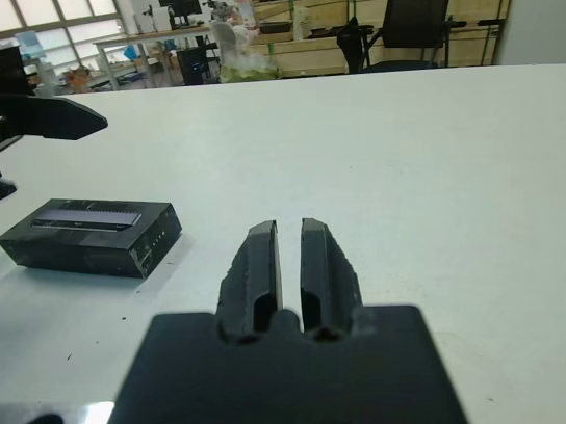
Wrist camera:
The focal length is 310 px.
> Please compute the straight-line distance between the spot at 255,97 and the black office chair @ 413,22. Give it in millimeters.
approximately 2148 millimeters
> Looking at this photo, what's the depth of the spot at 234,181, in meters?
approximately 0.323 meters
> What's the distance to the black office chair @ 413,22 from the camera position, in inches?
approximately 87.5 inches
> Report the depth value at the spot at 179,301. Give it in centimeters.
approximately 18.7 centimeters
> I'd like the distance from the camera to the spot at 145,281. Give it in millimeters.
approximately 208 millimeters
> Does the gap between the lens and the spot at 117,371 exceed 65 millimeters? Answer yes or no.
yes
